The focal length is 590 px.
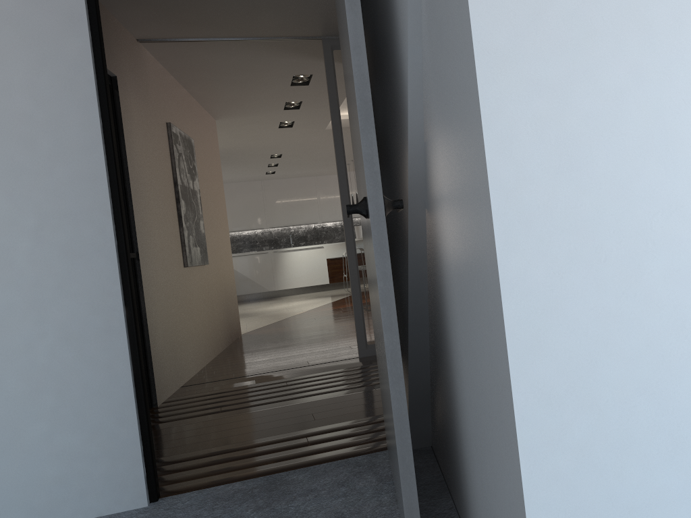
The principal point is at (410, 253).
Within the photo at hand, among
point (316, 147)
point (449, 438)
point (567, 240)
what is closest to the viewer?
point (567, 240)

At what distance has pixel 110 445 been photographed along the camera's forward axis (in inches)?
84.7

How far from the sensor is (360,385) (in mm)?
3707

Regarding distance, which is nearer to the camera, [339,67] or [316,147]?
[339,67]

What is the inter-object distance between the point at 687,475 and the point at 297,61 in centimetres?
477

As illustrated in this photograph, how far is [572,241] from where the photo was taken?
38.5 inches

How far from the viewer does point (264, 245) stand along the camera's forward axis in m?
13.0

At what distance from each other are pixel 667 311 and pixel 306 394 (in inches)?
116

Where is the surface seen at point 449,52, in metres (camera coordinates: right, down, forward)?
(0.08, -0.39, 1.15)

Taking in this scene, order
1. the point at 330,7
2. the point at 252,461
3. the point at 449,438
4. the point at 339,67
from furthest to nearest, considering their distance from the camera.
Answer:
the point at 339,67 > the point at 330,7 > the point at 252,461 > the point at 449,438

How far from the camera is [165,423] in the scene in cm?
333

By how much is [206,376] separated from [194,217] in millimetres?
1421

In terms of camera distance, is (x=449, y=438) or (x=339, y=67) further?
(x=339, y=67)

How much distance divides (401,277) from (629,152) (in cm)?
117

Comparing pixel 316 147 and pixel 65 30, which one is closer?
pixel 65 30

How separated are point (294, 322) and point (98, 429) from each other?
5456 mm

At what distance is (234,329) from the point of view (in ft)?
21.4

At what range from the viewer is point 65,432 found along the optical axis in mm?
2111

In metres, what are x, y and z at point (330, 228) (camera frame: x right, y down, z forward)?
(-1.81, -0.54, 13.37)

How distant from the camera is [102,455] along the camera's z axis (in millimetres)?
2142

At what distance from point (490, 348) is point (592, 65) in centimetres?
52

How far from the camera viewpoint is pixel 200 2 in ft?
12.2

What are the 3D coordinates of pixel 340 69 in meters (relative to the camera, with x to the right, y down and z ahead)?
(-0.55, -1.43, 4.63)
